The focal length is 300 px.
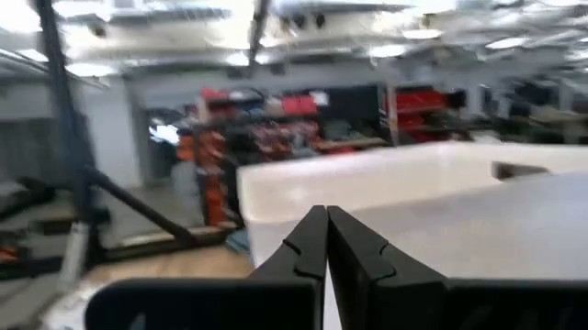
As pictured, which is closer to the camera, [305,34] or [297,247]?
[297,247]

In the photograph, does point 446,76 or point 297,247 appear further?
point 446,76

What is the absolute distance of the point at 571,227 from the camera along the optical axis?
0.720ft

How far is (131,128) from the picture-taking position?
14.648ft

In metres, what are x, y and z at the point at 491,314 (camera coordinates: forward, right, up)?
(0.036, 0.024, -0.018)

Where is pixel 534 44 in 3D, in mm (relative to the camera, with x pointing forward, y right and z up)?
(4580, 3703, 1892)

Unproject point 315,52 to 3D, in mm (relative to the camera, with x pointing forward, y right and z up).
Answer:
(4515, 305, 1726)

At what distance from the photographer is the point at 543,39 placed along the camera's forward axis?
4.617m

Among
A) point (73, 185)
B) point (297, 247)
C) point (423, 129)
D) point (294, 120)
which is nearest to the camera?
point (297, 247)

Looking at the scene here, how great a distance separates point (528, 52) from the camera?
4586mm

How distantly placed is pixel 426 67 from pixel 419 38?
44.5 centimetres

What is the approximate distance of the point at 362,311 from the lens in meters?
0.065

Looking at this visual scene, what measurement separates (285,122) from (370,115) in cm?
222.5

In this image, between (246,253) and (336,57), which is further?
(336,57)

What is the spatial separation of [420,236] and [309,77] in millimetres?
4599

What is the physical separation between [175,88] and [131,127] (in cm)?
88.0

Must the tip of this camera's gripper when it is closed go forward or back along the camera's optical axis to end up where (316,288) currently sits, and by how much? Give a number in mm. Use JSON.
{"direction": "back", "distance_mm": 73}

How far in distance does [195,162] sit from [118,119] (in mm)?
2776

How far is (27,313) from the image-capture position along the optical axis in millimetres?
508

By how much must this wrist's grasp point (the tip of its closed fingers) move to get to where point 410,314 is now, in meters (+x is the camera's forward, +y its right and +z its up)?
(-0.065, 0.007, -0.004)

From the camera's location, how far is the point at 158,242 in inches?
28.84

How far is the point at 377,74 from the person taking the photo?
15.150ft

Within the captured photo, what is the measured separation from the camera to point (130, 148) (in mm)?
4452

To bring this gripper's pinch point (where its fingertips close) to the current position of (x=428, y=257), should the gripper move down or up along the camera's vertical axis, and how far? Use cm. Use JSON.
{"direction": "down", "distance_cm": 4.1}

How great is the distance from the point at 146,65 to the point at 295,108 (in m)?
3.295

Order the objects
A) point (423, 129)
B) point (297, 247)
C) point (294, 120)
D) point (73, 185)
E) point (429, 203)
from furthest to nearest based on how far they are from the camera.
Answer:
1. point (423, 129)
2. point (294, 120)
3. point (73, 185)
4. point (429, 203)
5. point (297, 247)

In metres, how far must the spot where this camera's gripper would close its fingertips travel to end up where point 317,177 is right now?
0.353
